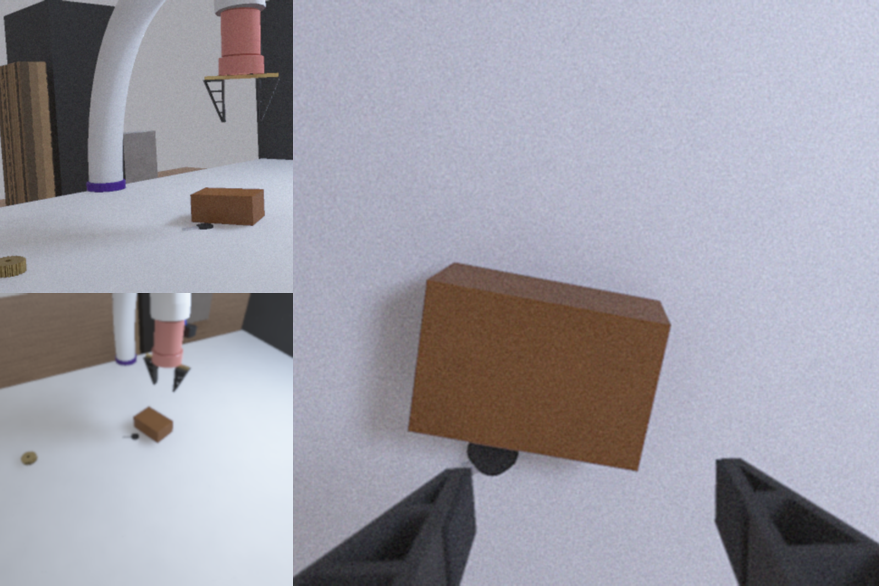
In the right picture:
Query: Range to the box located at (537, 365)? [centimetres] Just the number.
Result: 22.4
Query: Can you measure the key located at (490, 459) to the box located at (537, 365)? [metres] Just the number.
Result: 0.082
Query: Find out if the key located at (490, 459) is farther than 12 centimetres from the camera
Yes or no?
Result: Yes.
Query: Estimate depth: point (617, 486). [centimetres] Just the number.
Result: 28.4
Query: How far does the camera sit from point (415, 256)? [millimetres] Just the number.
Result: 261
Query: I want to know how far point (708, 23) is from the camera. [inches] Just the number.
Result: 9.3
